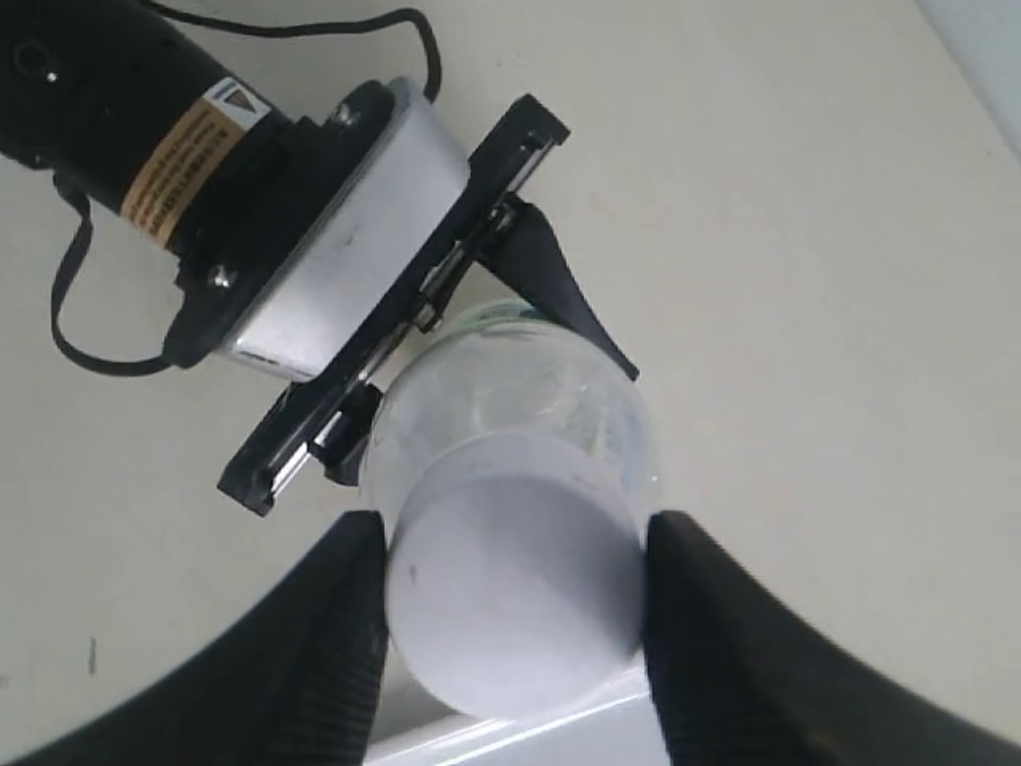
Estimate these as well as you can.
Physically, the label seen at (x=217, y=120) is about 5.1 cm in length.
